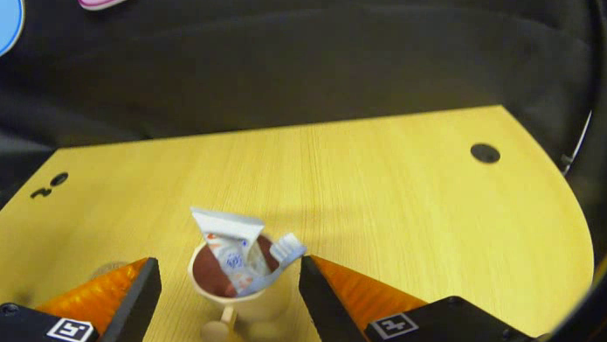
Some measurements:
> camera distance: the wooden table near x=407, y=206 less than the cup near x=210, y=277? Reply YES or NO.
NO.
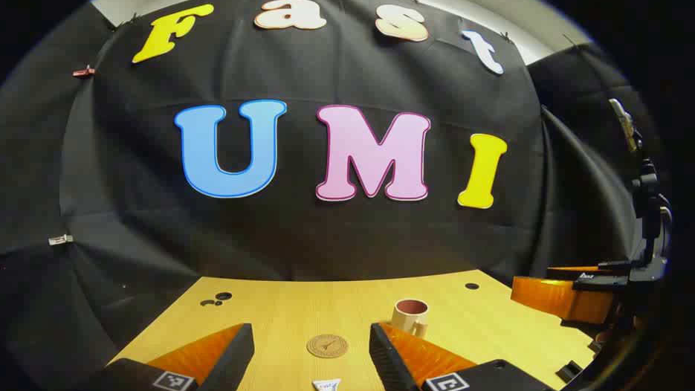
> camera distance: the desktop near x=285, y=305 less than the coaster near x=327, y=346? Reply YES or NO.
NO.
